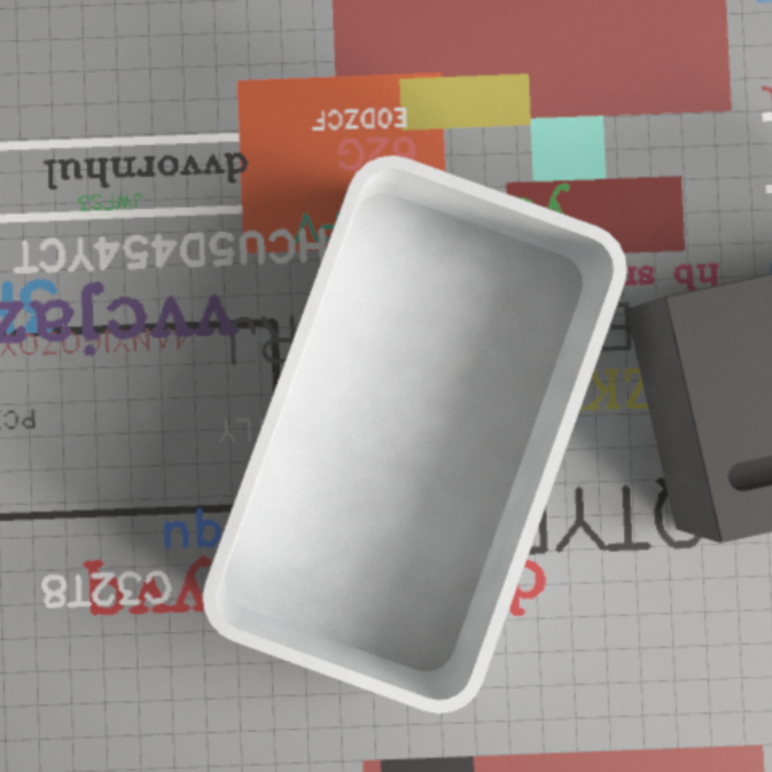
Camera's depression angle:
85°
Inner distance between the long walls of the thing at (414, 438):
0.073m
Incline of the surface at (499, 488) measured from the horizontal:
0°
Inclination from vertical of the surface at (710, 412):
90°
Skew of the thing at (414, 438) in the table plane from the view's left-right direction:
70°
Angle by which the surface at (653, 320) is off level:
90°
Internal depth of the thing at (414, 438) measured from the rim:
0.032m
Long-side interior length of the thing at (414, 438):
0.133m
